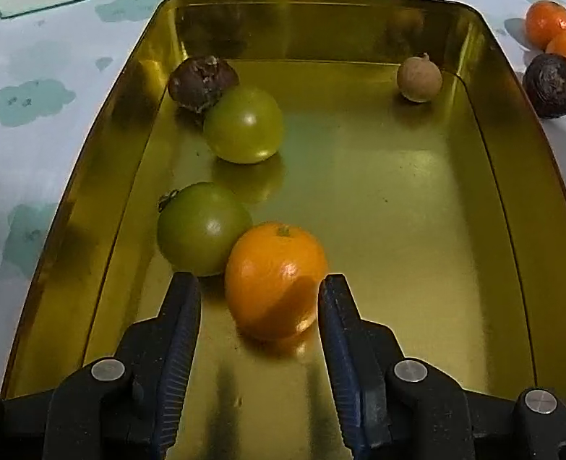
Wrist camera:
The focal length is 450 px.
The surface at (78, 231) has a depth from the camera of 5.8 inches.
Measured in 3D, the distance from the surface at (251, 363) to the surface at (262, 323) is 1.1 inches.
The surface at (491, 273) lies at a distance from the surface at (89, 102) of about 9.2 inches.
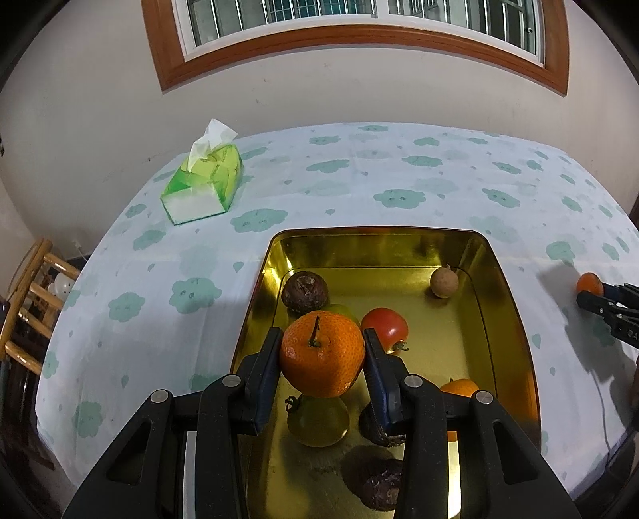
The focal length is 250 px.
The surface at (414, 98) has a depth from the camera of 23.2 inches.
Measured in 3D, the distance from the surface at (414, 98) to the surface at (421, 392) is 32.2 inches.
The surface at (276, 160) lies at a distance from the surface at (433, 260) of about 12.8 inches.
